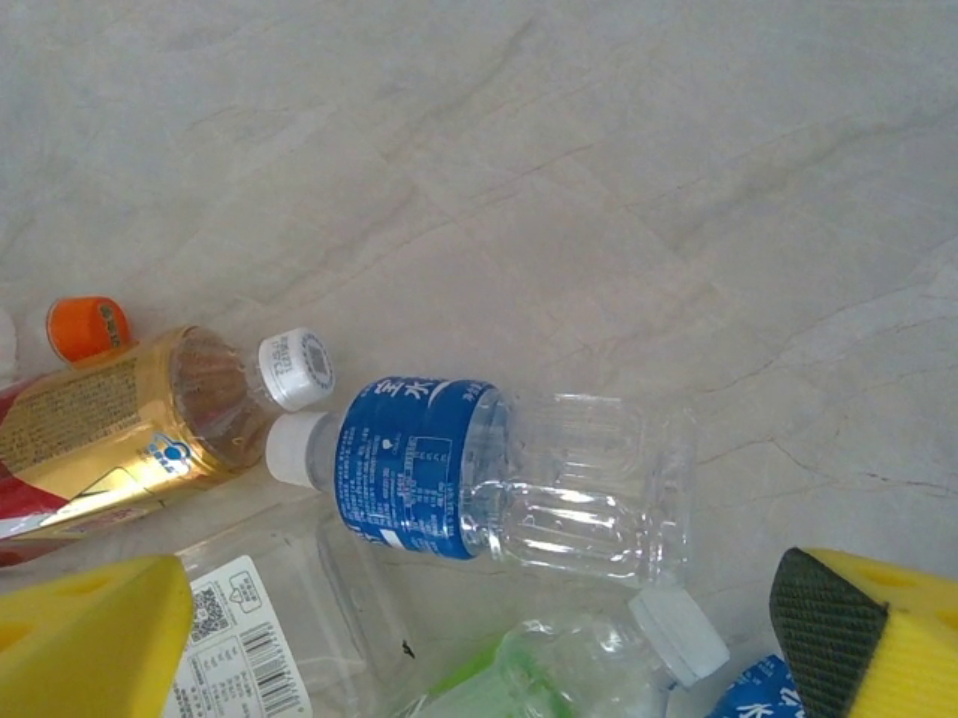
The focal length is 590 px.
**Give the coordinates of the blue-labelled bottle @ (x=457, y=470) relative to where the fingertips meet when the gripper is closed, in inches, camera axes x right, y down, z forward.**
[-0.2, 0.0, 3.7]

